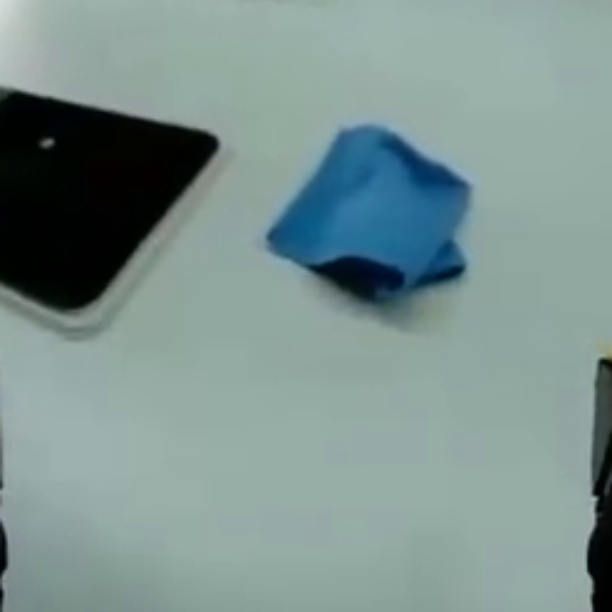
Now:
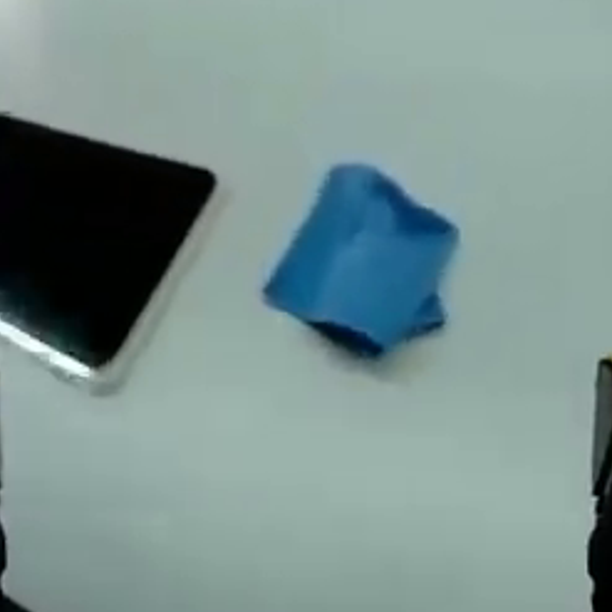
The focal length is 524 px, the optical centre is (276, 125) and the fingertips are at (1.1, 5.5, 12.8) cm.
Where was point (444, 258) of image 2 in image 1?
[459, 210]
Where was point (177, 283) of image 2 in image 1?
[174, 229]
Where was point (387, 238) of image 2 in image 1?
[399, 187]
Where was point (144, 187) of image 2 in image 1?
[144, 147]
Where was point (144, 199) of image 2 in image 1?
[143, 157]
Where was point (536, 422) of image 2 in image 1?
[550, 392]
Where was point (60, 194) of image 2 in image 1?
[56, 152]
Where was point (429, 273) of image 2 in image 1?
[444, 222]
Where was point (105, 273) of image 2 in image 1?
[98, 220]
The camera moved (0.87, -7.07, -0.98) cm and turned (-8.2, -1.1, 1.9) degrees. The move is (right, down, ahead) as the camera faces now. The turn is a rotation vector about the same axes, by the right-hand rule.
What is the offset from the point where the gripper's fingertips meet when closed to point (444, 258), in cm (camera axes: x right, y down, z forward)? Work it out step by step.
In image 1: (459, 210)
Lens distortion: significant, but it mostly cancels in the depth
Without the rotation = (459, 210) rotated by (8.2, 1.1, -1.9) degrees = (470, 128)
Shift in y = 128 - 258 = -130 px
Pixels from centre = 128 - 125 = 3 px
Depth = (focal length · move down - pixels from centre · move ahead) / shift = (524 · (-7.07) - 3 · (-0.98)) / (-130) = (-3704.68 - (-2.94)) / (-130) = -3701.74 / (-130) = 28.5 cm
Right of the camera ≈ 9.7 cm
Down from the camera ≈ 7.7 cm
From the fingertips = (right, down, depth) - fingertips = (9.7, 7.7, 28.5) - (1.1, 5.5, 12.8) = (8.6, 2.2, 15.7) cm
Between the fingers? no
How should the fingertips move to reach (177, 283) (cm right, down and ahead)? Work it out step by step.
In image 1: (174, 229)
Lens distortion: small
Without the rotation = (174, 229) rotated by (8.2, 1.1, -1.9) degrees = (188, 156)
Shift in y = 156 - 283 = -127 px
Pixels from centre = 156 - 125 = 31 px
Depth = (focal length · move down - pixels from centre · move ahead) / shift = (524 · (-7.07) - 31 · (-0.98)) / (-127) = (-3704.68 - (-30.38)) / (-127) = -3674.3 / (-127) = 28.9 cm
Right of the camera ≈ -5.7 cm
Down from the camera ≈ 9.1 cm
From the fingertips = (right, down, depth) - fingertips = (-5.7, 9.1, 28.9) - (1.1, 5.5, 12.8) = (-6.8, 3.6, 16.1) cm
Between the fingers? no
